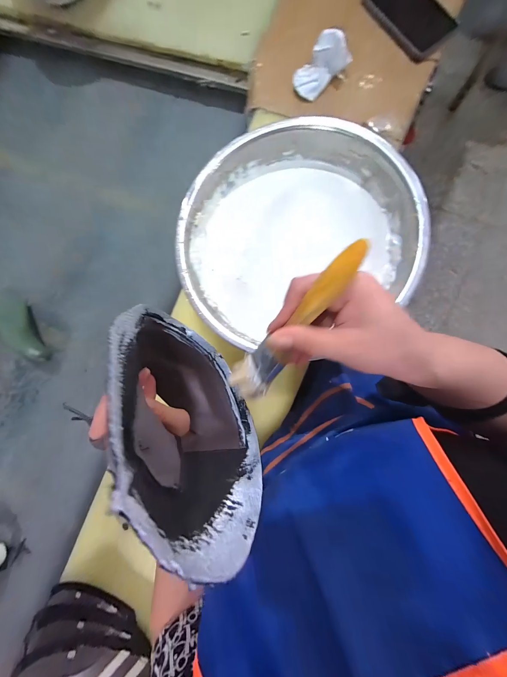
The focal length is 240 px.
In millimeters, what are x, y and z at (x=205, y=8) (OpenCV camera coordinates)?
(-97, -659, 483)

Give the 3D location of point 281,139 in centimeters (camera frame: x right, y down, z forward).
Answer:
(4.3, -30.6, 37.2)

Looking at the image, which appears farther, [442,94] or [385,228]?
[442,94]

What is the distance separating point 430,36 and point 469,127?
130.1 cm

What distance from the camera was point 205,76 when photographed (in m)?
0.521

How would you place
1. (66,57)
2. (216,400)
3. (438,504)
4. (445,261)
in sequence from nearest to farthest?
(438,504) < (216,400) < (66,57) < (445,261)

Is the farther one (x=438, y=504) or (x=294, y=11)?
(x=294, y=11)

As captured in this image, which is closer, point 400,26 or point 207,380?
point 207,380

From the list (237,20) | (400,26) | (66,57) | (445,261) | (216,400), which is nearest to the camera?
(216,400)

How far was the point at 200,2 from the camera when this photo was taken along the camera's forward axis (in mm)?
480

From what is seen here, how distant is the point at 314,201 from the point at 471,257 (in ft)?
4.012

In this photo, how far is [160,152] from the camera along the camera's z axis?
558 mm

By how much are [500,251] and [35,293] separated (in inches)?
74.99

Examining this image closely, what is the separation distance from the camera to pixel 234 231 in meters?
0.402

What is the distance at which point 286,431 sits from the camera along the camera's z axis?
384 millimetres

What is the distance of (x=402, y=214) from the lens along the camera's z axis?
1.125ft

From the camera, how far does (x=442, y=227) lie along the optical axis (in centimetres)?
116.5

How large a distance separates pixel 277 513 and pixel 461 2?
33.29 inches

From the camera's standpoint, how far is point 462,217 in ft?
3.726

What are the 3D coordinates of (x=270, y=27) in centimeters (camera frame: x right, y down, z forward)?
(3.4, -61.5, 47.8)

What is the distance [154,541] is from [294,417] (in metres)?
0.334

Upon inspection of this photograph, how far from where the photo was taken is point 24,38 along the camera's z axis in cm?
62.4

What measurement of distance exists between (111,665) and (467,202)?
1824 mm
